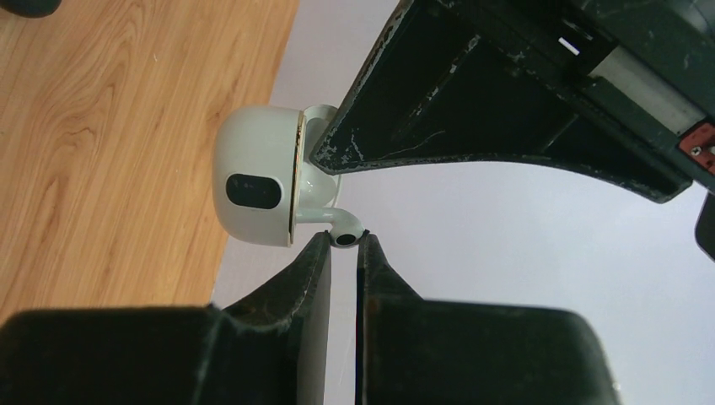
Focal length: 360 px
Operator: Say whether pixel (461, 160) sits closer to the lens than pixel (647, 256) does. (Y/N)
Robot: Y
Operator: Based on this photo, what's the distance between pixel (42, 81) and pixel (461, 160)? A rough figure will do. Write numbers in words.
Robot: Twenty-seven centimetres
Operator: Please determine how far apart pixel (647, 256) and pixel (233, 103) are. A rough figure will do. Write numbers in words.
Robot: Sixty-seven centimetres
